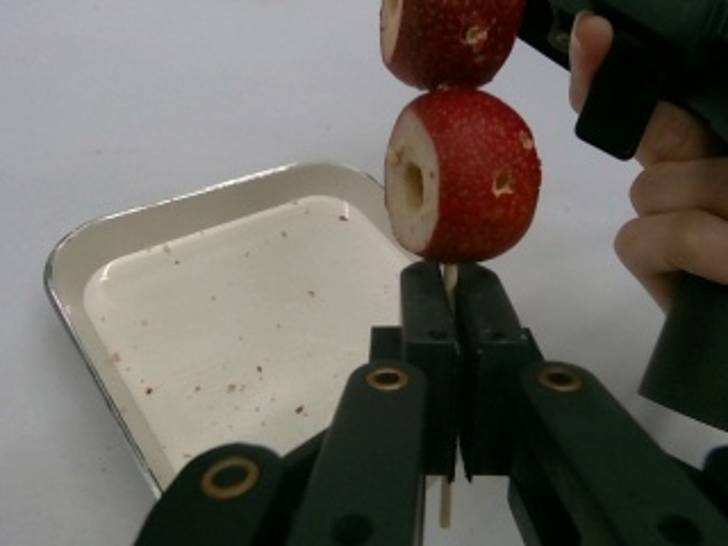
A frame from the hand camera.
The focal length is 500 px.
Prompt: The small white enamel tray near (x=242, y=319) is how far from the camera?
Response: 0.202 m

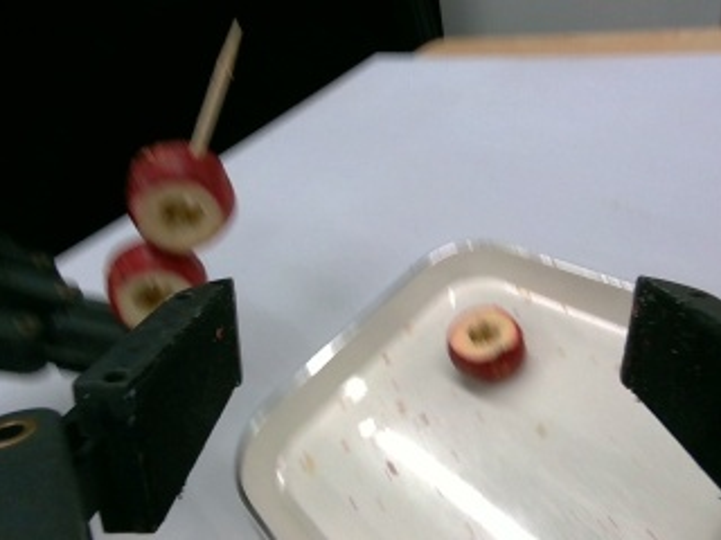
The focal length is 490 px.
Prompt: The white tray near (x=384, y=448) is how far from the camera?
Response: 0.185 m

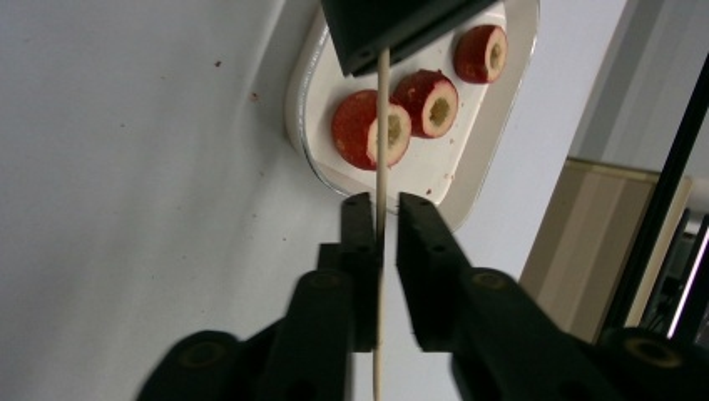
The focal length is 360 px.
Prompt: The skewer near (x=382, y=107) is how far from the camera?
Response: 0.078 m

